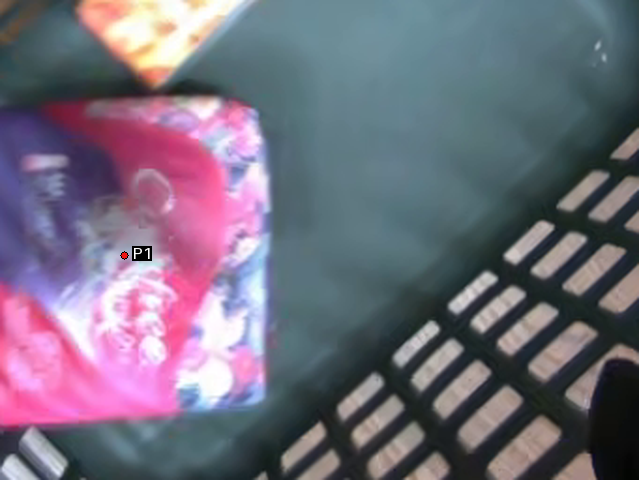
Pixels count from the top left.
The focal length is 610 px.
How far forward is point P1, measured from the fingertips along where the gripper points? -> About 13.1 centimetres
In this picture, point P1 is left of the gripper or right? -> Left
